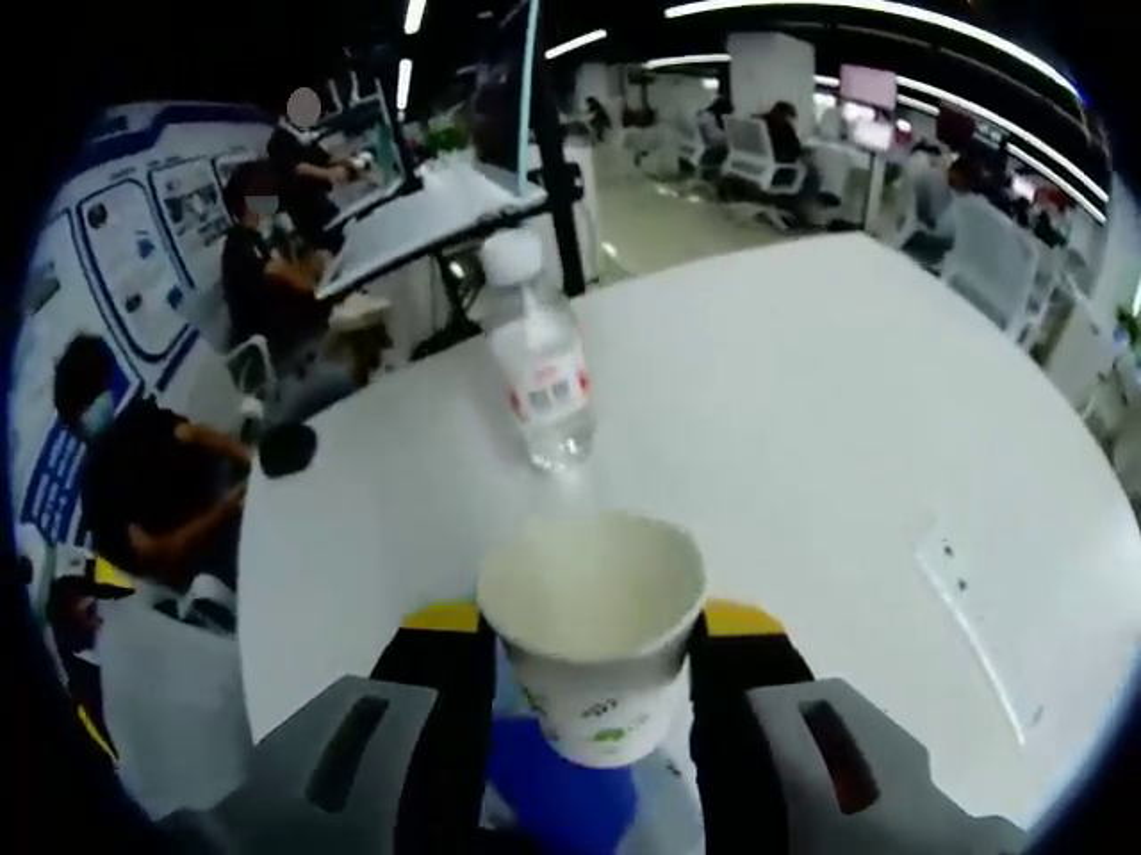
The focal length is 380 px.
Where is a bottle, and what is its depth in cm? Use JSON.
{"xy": [528, 325], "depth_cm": 20.0}
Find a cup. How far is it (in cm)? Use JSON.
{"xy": [583, 583], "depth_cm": 9.5}
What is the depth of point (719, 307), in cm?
42.1
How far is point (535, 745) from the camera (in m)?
0.16
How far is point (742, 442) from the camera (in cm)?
29.4
